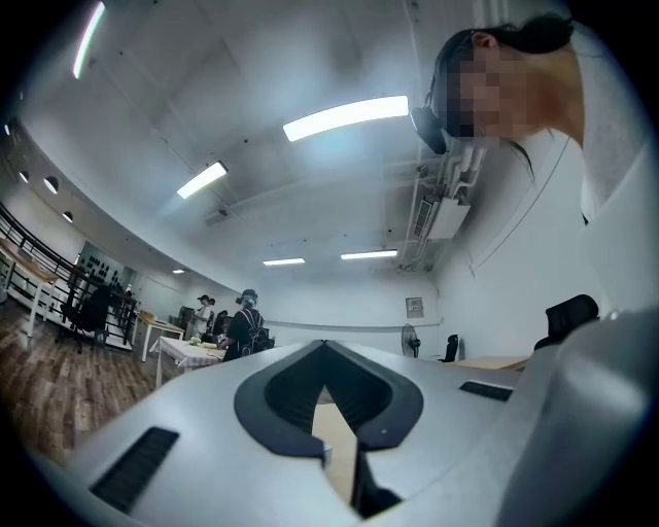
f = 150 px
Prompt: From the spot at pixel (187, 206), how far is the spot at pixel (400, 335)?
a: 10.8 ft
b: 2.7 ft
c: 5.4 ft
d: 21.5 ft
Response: d

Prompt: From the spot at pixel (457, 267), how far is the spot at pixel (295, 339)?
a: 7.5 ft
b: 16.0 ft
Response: b

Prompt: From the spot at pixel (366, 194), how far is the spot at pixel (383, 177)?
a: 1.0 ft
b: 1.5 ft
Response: b

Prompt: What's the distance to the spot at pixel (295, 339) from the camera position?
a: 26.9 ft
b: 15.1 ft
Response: b

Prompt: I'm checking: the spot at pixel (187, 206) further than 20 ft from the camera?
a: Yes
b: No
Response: b

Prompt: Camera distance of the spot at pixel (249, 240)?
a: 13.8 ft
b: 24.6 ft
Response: a

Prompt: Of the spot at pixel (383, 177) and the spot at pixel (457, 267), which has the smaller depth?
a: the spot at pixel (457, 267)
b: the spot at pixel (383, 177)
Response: b

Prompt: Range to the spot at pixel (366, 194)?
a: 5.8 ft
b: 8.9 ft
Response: b

